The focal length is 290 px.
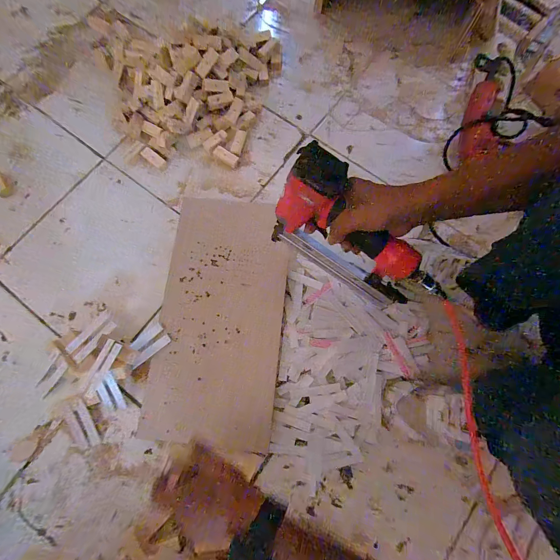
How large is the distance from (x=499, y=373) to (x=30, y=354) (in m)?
0.750

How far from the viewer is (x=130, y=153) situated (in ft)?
1.908

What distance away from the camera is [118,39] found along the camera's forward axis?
637mm

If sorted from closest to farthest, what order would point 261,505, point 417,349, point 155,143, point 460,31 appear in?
point 261,505, point 417,349, point 155,143, point 460,31

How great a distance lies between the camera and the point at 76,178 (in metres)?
0.570

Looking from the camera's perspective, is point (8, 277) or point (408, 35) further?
point (408, 35)

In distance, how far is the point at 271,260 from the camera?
529 mm

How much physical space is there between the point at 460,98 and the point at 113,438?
3.121 ft

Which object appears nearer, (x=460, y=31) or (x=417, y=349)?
(x=417, y=349)

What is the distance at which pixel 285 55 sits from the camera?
25.17 inches

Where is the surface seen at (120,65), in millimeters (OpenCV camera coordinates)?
(-334, -449, 603)

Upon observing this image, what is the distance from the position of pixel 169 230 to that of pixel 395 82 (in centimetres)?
58.4

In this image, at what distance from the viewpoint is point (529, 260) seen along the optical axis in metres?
0.389

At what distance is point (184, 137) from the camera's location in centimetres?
57.7

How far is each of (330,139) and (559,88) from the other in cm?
45.2

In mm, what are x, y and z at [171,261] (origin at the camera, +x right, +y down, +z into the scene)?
(-197, -34, 525)

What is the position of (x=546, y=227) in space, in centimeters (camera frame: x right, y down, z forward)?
(33.8, -6.7, 36.6)

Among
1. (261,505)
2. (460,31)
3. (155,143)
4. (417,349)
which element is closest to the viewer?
(261,505)

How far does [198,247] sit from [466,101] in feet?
2.164

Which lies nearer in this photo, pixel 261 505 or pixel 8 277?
pixel 261 505

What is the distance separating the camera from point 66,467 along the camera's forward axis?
0.460 m

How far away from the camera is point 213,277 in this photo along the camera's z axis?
0.511 meters

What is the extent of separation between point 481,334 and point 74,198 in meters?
0.756
